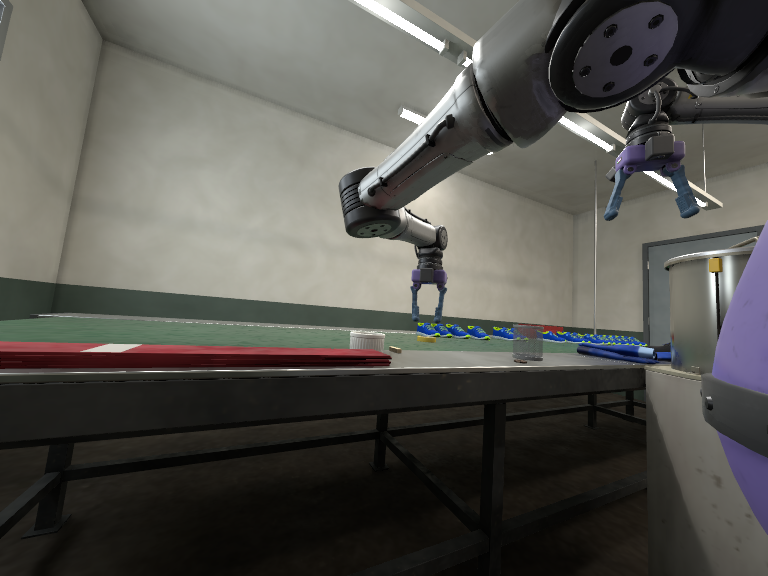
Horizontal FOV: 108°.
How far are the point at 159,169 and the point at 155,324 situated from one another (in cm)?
193.0

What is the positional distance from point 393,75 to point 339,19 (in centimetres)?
55.5

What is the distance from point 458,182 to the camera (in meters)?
3.672

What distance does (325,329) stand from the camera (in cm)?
147.3

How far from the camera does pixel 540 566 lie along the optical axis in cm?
100.6

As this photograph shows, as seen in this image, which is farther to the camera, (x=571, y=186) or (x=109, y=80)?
(x=571, y=186)

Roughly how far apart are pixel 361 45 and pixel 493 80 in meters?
2.426

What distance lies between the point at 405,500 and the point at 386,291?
2.049m

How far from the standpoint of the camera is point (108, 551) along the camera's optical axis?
93.3 centimetres

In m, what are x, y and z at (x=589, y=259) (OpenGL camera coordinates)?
(3.290, 0.456, -4.465)

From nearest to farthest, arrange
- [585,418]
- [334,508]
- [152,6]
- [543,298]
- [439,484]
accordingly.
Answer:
[439,484], [334,508], [152,6], [585,418], [543,298]

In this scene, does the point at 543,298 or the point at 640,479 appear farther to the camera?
the point at 543,298

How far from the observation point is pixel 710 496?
27.85 inches

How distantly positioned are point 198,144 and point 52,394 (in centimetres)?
275.8

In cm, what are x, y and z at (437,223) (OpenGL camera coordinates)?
(66.8, 80.6, -348.4)

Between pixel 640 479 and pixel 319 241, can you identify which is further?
pixel 319 241

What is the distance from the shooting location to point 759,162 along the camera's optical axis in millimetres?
3003

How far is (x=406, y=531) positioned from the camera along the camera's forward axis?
1.121 metres

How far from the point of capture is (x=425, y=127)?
0.312 metres

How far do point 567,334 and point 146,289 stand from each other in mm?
3234

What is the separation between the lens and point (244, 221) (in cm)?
252.4

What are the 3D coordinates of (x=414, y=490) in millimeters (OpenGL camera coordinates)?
(152, -1010, -1391)

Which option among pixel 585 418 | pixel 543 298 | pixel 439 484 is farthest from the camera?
pixel 543 298
